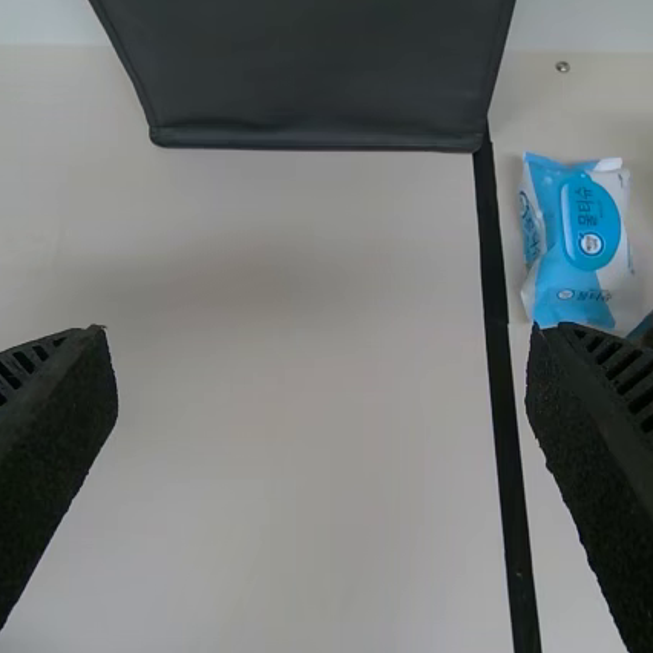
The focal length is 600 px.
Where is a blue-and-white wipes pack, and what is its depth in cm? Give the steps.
Position in the image: (572, 204)
Opposite edges: (525, 243), (628, 242)
Size in pixels = √((628 − 525)² + (243 − 242)²) = 103 px
Real size ≈ 7.6 cm
Depth = focal length × real size ÷ size in pixels = 600 × 7.6 ÷ 103 = 44.3 cm
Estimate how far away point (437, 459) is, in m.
0.429
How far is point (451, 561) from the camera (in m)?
0.400
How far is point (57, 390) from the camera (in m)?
0.090
